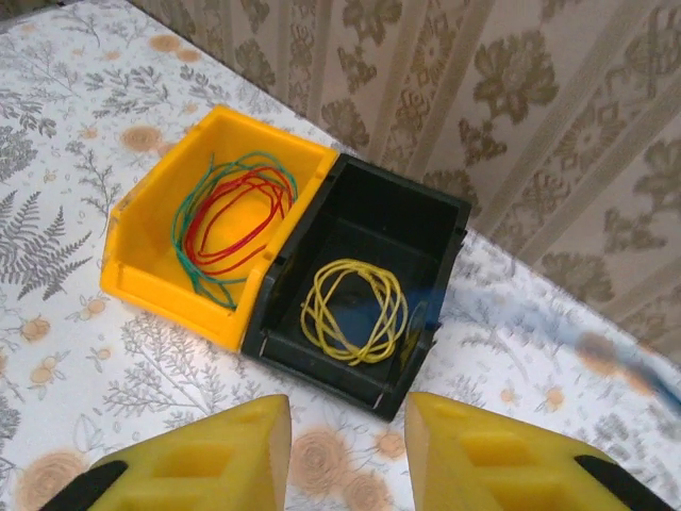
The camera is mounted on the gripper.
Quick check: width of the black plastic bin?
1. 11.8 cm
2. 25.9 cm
1. 11.8 cm

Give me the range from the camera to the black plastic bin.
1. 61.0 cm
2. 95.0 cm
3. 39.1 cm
3. 39.1 cm

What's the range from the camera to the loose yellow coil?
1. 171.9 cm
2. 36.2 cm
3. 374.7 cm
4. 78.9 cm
2. 36.2 cm

